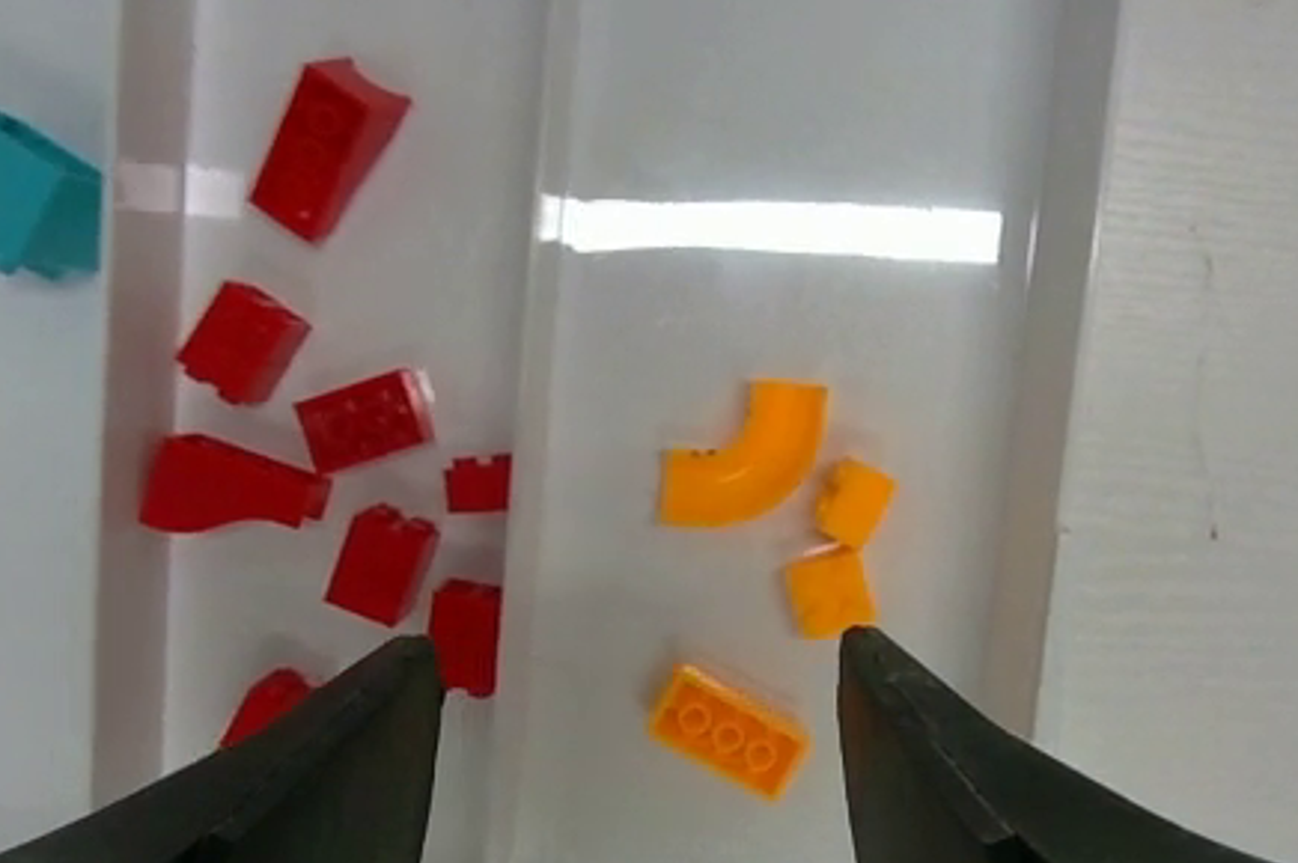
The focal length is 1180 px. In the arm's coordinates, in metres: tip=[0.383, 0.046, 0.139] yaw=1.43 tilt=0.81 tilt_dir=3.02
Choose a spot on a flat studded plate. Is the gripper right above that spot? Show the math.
Flat studded plate: at (730, 730)
Going straight down, the gripper lands at: (669, 561)
Gap right in the picture: about 0.012 m
Gap up in the picture: about -0.036 m
Picture right, in the arm's axes = (cos(yaw), sin(yaw)) = (cos(1.43), sin(1.43)) = (0.140, 0.990)
Picture up, in the arm's axes = (-sin(yaw), cos(yaw)) = (-0.990, 0.140)
Move = gap right * picture right + gap up * picture up = 0.012 * (0.140, 0.990) + (-0.036) * (-0.990, 0.140) = (0.037, 0.007) m
Target = tip + move = (0.383, 0.046) + (0.037, 0.007) = (0.420, 0.053) m
Distance to move = sqrt(0.037^2 + 0.007^2) = 0.038 m
Lined up (within 0.02 m)? 0.038 >= 0.02, so no
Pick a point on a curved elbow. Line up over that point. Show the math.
Curved elbow: at (739, 453)
Going straight down, the gripper lands at: (669, 561)
Gap right in the picture: about 0.015 m
Gap up in the picture: about 0.023 m
Picture right, in the arm's axes = (cos(yaw), sin(yaw)) = (cos(1.43), sin(1.43)) = (0.140, 0.990)
Picture up, in the arm's axes = (-sin(yaw), cos(yaw)) = (-0.990, 0.140)
Move = gap right * picture right + gap up * picture up = 0.015 * (0.140, 0.990) + 0.023 * (-0.990, 0.140) = (-0.021, 0.018) m
Target = tip + move = (0.383, 0.046) + (-0.021, 0.018) = (0.362, 0.064) m
Distance to move = sqrt((-0.021)^2 + 0.018^2) = 0.028 m
Lined up to begin with (within 0.02 m)? 0.028 >= 0.02, so no
